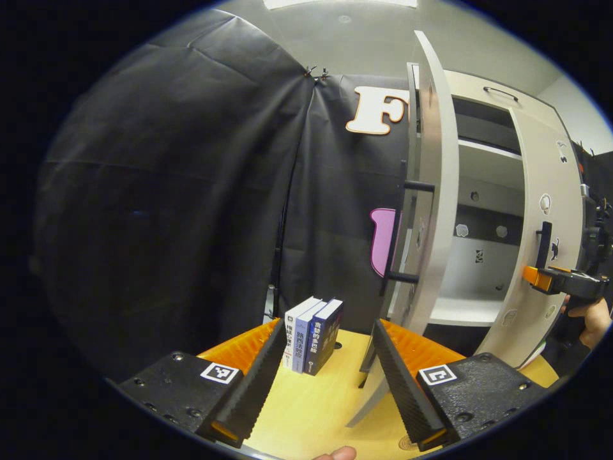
**Question:** How far off is the surface at x=168, y=165 from the surface at x=286, y=219?
**Answer:** Approximately 48.4 centimetres

**Question:** With the surface at x=248, y=143 as zero, what's the depth of the surface at x=325, y=211?
**Answer:** Approximately 21.0 centimetres

**Question:** Tell me the distance between the camera and the surface at x=286, y=219.
**Answer:** Approximately 76.9 centimetres

**Question:** Judging from the image, how far is the surface at x=248, y=143 from the surface at x=177, y=340?
**Answer:** Approximately 73.3 centimetres

**Question:** Guess how far the surface at x=211, y=187 is from the lens.
**Answer:** Approximately 49.9 centimetres

**Question:** What's the camera depth reading for the surface at x=168, y=165?
**Answer:** Approximately 37.5 centimetres

**Question:** Tell me which of the surface at x=348, y=266 and the surface at x=177, y=340 is more distant from the lens.
**Answer:** The surface at x=348, y=266

